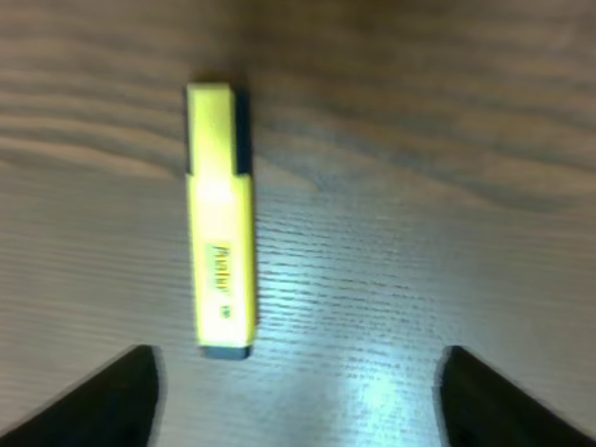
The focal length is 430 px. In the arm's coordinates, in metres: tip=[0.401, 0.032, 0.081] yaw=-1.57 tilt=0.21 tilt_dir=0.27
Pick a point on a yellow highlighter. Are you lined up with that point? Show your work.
Yellow highlighter: at (218, 107)
Going straight down, the gripper lands at: (306, 240)
Offset right in the image ~ -0.033 m
Offset up in the image ~ 0.057 m
Image right, in the arm's axes = (cos(yaw), sin(yaw)) = (cos(-1.57), sin(-1.57)) = (0.001, -1.000)
Image up, in the arm's axes = (-sin(yaw), cos(yaw)) = (1.000, 0.001)
Move = offset right * image right + offset up * image up = -0.033 * (0.001, -1.000) + 0.057 * (1.000, 0.001) = (0.057, 0.033) m
Goal = tip + move = (0.401, 0.032) + (0.057, 0.033) = (0.458, 0.065) m
Length of the move = sqrt(0.057**2 + 0.033**2) = 0.066 m
Lined up (within 0.02 m)? 0.066 >= 0.02, so no
